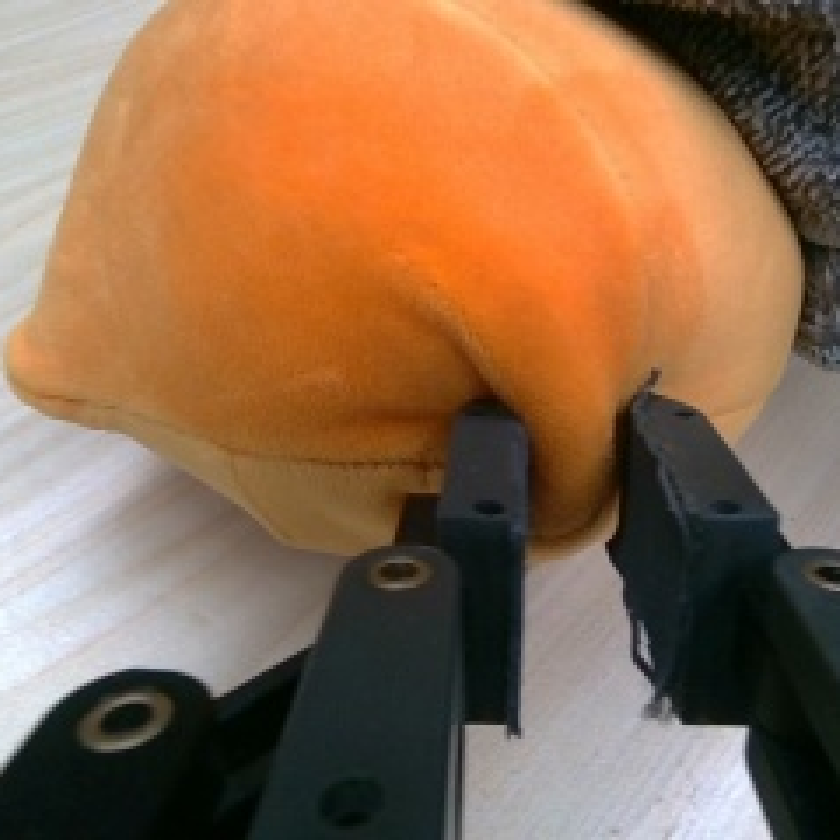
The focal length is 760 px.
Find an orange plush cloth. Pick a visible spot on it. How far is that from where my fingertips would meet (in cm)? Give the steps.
Where the fingertips would meet: at (572, 470), depth ≈ 11.4 cm
Orange plush cloth: at (421, 204), depth ≈ 8.4 cm
Ahead = object depth − fingertip depth = 8.4 − 11.4 = -3.0 cm
Right of the fingertips ≈ -1.9 cm
Down from the fingertips ≈ -3.1 cm
Distance = √(ahead² + right² + down²) = √((-3.0)² + (-1.9)² + (-3.1)²) = 4.7 cm
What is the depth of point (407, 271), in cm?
8.4
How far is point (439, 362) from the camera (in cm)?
8.8
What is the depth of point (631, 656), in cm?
17.0
